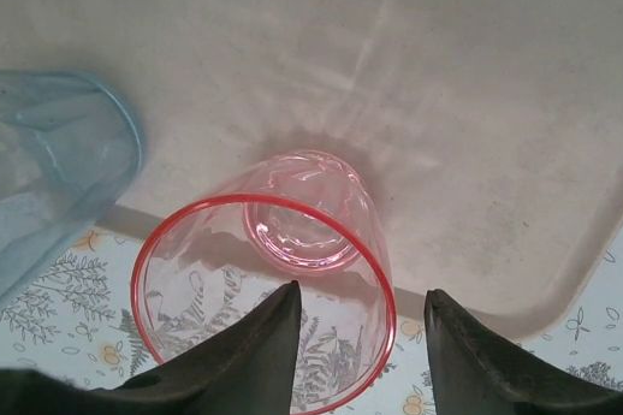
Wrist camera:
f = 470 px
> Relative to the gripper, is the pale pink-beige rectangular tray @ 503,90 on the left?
No.
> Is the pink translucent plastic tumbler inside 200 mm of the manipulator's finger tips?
Yes.
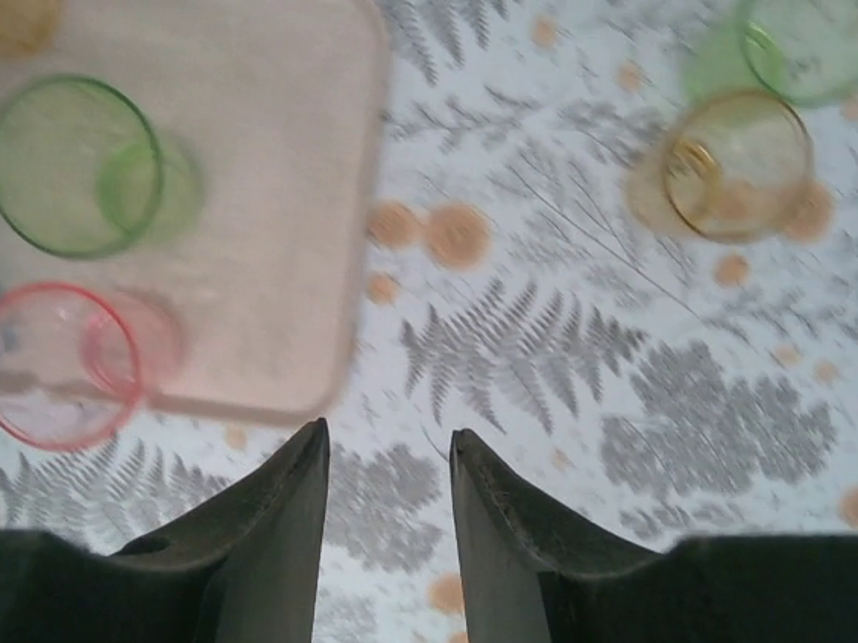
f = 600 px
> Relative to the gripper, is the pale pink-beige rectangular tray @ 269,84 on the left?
Yes.
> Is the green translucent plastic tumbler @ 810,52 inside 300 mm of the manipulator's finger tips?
No.
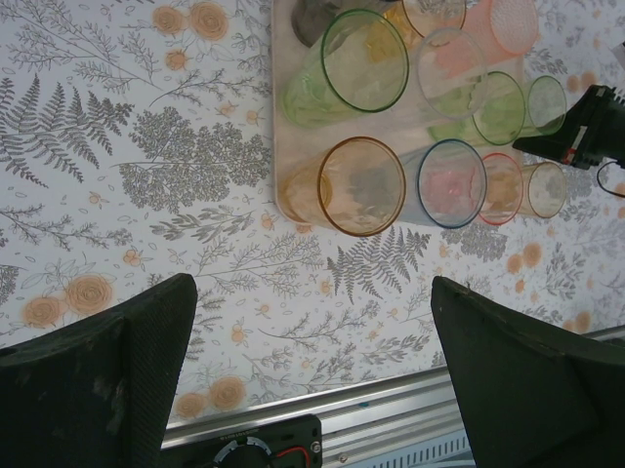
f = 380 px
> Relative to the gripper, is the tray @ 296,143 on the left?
Yes.
